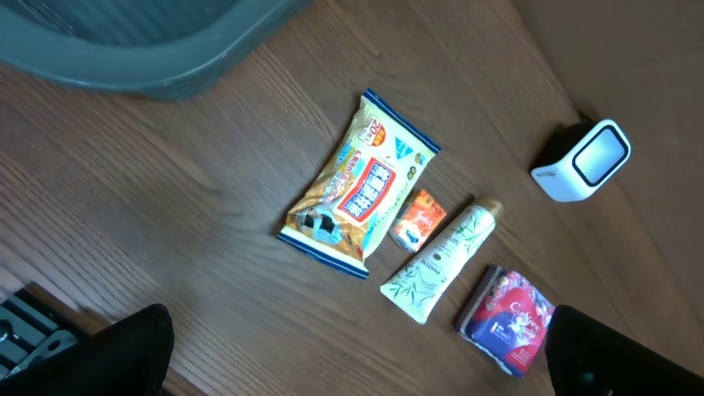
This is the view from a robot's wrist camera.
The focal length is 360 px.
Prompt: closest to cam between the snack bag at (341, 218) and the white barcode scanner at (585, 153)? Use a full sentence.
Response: Comparing the snack bag at (341, 218) with the white barcode scanner at (585, 153), the nearer to the camera is the snack bag.

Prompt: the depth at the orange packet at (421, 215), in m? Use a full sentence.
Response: Looking through the camera, the orange packet at (421, 215) is about 0.497 m away.

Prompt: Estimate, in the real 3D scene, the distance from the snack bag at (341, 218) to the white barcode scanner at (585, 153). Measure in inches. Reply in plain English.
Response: Straight-line distance, the snack bag at (341, 218) to the white barcode scanner at (585, 153): 15.6 in.

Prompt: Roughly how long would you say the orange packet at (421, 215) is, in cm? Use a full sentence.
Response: Judging from the image, the orange packet at (421, 215) is about 8.1 cm long.

